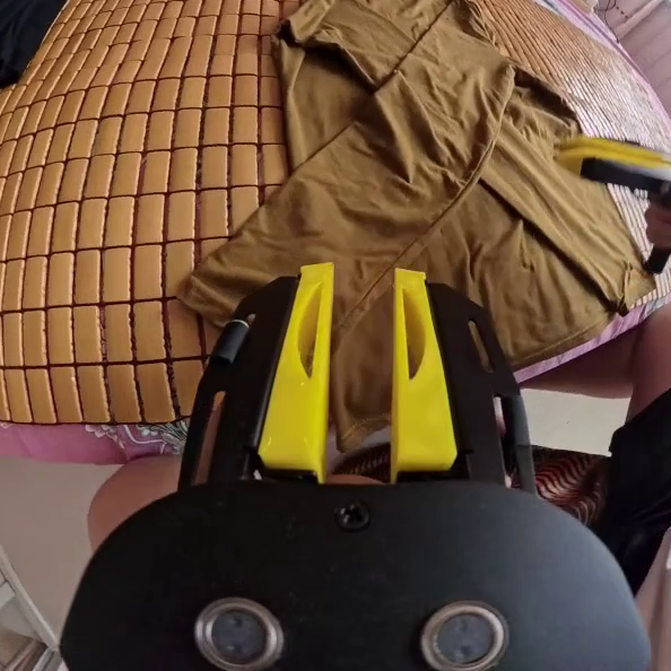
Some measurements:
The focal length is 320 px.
Which is farther from the spot the photo was taken from, the surface at (167, 364) or the surface at (376, 41)?
Answer:
The surface at (376, 41).
Tell me how far it is between the surface at (133, 292) and the surface at (137, 139). Round it.
Answer:
12 cm.
How far is the surface at (133, 292) from where the picture was taken? Round it.
Answer:
18 cm.
Distance from camera to the surface at (402, 141): does it exceed 30 cm? Reply YES or NO.
Answer:
NO.
Would you say the surface at (137, 139) or the surface at (403, 441) is farther from the camera?
Answer:
The surface at (137, 139).
Find the depth of the surface at (109, 127). Round it.
Answer:
18 cm.
Compute the norm of the vector from the surface at (376, 41) to the surface at (402, 141). Round it.
Answer:
16 cm.
From the surface at (167, 364), how far is the surface at (109, 127)? Round it.
Answer:
19 cm.
